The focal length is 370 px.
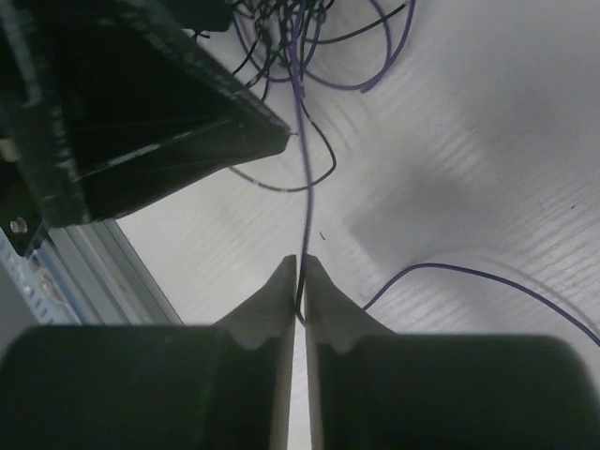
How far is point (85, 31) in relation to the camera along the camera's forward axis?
81 millimetres

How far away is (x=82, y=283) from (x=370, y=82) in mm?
270

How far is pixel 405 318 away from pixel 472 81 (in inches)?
4.33

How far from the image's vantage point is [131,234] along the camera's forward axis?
0.254 m

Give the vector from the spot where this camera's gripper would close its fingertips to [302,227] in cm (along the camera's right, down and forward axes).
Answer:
(0.0, -1.6, 4.5)

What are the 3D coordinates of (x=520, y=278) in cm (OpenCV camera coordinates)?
(9.1, 2.3, 15.4)

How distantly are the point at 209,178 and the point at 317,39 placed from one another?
9.6 cm

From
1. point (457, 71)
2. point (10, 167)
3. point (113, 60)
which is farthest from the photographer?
point (10, 167)

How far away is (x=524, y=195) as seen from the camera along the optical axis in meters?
0.148

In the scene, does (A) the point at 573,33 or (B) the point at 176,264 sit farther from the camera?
(B) the point at 176,264

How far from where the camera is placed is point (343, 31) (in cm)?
16.6

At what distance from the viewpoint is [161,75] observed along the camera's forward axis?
0.098 meters

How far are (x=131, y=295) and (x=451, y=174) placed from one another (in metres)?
0.234

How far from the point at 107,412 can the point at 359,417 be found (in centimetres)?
2.2

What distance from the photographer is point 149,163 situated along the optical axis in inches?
4.43

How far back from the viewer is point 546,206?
145mm

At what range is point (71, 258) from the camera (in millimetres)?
293

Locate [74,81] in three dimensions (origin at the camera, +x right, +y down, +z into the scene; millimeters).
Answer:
(-55, -34, 87)

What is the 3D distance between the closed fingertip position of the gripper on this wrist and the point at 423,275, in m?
0.061

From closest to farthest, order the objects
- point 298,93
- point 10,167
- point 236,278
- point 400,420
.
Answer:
point 400,420
point 298,93
point 236,278
point 10,167

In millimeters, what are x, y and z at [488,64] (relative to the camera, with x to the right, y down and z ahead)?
(72, -63, 144)

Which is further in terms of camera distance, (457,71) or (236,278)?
(236,278)

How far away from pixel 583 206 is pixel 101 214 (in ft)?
0.557

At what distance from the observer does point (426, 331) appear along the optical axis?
176 millimetres

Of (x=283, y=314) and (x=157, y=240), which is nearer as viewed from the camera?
(x=283, y=314)

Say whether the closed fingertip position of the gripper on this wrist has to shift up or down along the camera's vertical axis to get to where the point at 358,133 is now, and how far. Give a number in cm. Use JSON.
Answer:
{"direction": "up", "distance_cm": 6.0}

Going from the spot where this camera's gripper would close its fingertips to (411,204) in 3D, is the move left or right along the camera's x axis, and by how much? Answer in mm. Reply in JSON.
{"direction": "right", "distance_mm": 50}
